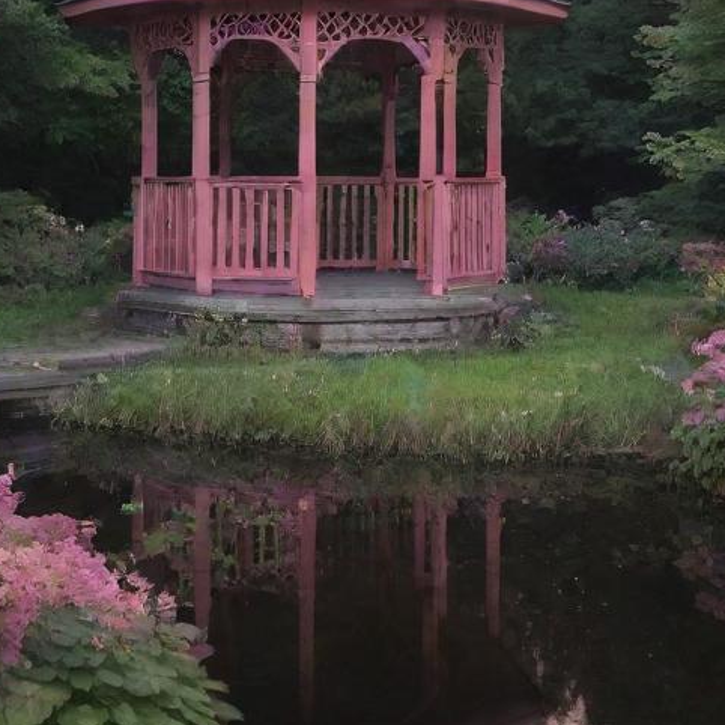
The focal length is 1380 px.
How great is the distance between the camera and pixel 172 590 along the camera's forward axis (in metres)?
6.09

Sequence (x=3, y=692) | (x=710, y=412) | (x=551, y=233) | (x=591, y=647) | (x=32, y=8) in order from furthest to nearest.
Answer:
1. (x=551, y=233)
2. (x=32, y=8)
3. (x=710, y=412)
4. (x=591, y=647)
5. (x=3, y=692)

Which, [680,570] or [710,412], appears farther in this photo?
[710,412]

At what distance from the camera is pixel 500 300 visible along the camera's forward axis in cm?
1240

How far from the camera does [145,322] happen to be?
470 inches

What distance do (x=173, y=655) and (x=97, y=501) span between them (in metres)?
3.08

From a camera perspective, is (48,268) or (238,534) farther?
(48,268)

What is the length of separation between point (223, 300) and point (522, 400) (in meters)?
3.56

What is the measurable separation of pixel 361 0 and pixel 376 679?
23.8ft

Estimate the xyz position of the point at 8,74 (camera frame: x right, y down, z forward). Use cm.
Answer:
(-377, -305, 1429)

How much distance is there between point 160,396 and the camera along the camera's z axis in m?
8.85

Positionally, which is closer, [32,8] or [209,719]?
[209,719]

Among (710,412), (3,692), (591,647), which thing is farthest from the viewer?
(710,412)

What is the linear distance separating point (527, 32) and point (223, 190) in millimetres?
10415

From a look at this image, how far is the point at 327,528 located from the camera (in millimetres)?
7109

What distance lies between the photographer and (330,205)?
14349mm

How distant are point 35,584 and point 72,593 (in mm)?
222

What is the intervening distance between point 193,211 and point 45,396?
291 centimetres

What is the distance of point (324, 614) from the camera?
590 centimetres

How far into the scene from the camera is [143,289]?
12286mm

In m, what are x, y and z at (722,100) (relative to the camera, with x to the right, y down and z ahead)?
(2.73, -1.99, 10.39)

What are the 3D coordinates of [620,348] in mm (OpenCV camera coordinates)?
(2034, -123, 10983)

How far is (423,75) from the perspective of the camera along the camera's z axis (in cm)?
1165
